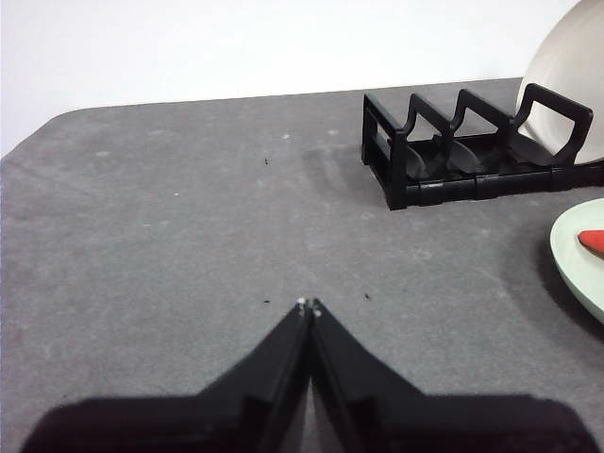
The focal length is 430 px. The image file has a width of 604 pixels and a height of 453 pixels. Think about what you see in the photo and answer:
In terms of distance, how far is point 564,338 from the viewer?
267 millimetres

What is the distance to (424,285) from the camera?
31.3cm

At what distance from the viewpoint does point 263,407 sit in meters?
0.07

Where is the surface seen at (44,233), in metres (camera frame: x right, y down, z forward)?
(-0.241, 0.006, 0.393)

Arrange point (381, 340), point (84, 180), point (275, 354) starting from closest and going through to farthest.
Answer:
1. point (275, 354)
2. point (381, 340)
3. point (84, 180)

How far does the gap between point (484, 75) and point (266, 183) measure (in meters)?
0.54

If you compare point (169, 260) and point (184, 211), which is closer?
point (169, 260)

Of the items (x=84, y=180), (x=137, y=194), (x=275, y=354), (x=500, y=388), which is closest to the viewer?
(x=275, y=354)

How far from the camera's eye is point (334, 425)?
86mm

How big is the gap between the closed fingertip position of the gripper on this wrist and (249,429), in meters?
0.07

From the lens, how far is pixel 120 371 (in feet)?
0.85

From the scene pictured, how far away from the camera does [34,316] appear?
11.88 inches

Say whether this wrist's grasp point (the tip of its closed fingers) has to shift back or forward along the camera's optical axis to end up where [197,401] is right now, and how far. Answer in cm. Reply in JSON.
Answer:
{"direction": "back", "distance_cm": 7.6}

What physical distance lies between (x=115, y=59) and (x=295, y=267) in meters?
0.56

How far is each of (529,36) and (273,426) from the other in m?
0.86

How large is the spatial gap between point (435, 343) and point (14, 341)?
0.898 feet

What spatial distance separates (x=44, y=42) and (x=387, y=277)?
2.206 ft

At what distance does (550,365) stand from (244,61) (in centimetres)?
63.8

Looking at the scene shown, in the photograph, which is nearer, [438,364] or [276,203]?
[438,364]

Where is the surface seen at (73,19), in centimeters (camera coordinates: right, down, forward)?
(-36.2, -32.0, 66.0)

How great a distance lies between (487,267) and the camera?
12.92 inches

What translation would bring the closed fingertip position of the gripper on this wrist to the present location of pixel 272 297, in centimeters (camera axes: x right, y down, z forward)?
(-2.6, 2.4, 17.6)

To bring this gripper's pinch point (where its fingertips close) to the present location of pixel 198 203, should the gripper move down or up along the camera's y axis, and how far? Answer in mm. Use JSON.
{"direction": "up", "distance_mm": 51}

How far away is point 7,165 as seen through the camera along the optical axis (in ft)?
1.74

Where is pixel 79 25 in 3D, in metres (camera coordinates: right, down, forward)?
(-0.354, -0.313, 0.665)

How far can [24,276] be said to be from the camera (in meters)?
0.34
